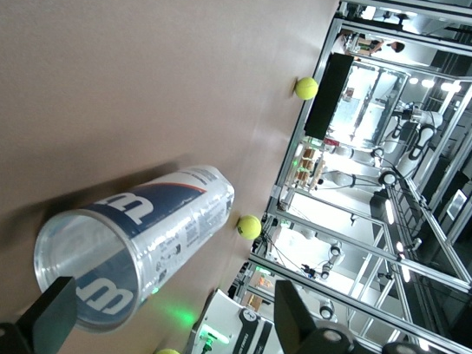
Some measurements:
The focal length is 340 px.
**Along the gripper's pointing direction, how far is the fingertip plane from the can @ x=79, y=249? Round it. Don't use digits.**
Two inches

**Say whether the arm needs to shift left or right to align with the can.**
Left

